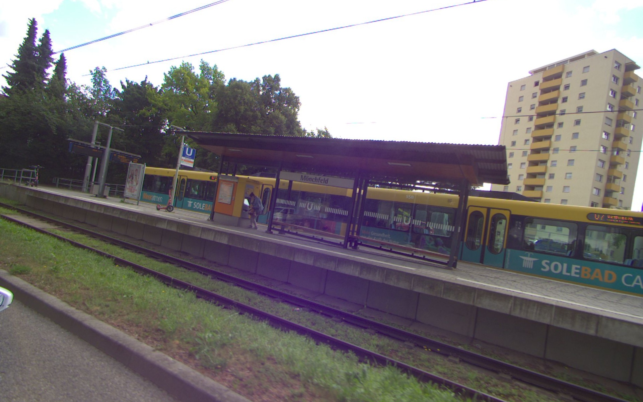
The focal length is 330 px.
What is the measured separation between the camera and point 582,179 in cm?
6728

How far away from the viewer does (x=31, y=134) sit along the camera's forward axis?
114 ft

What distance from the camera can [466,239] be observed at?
12.5 metres

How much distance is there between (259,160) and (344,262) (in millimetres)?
7214

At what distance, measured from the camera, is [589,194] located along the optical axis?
215ft

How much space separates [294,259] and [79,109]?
3597cm

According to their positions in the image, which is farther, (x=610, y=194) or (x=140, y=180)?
(x=610, y=194)

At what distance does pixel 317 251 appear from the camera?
27.1ft

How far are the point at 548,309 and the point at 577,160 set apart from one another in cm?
8073

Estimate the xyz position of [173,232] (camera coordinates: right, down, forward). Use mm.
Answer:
(-5411, 790, 12004)

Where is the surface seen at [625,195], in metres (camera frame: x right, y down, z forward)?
(67.69, -3.19, 74.07)

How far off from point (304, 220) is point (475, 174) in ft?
30.4

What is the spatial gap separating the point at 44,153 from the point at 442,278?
3948cm

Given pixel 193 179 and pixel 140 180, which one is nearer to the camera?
pixel 140 180

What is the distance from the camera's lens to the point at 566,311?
215 inches

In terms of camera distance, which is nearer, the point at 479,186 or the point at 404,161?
the point at 404,161

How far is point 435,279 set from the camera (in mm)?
6552

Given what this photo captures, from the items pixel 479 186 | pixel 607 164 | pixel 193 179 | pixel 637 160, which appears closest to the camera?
pixel 479 186

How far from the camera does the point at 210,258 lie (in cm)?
1091

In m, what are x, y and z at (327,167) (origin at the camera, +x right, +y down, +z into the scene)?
(0.15, -1.44, 11.64)

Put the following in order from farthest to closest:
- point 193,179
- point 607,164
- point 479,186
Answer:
1. point 607,164
2. point 193,179
3. point 479,186

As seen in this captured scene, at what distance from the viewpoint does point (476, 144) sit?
7.42m

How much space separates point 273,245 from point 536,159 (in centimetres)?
8551
